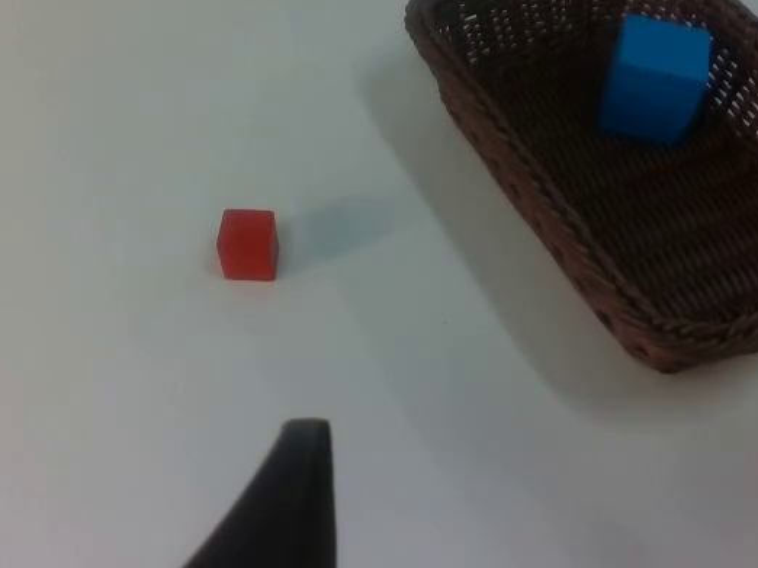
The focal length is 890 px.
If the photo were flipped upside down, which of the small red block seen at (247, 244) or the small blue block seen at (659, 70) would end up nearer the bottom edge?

The small blue block

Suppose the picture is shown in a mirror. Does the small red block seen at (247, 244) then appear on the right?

Yes

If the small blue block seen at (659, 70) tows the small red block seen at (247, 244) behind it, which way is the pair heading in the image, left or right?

Right

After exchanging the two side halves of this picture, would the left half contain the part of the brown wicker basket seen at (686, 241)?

Yes

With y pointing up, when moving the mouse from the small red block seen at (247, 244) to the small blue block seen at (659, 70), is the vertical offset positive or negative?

Positive

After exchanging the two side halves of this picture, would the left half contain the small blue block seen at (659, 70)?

Yes

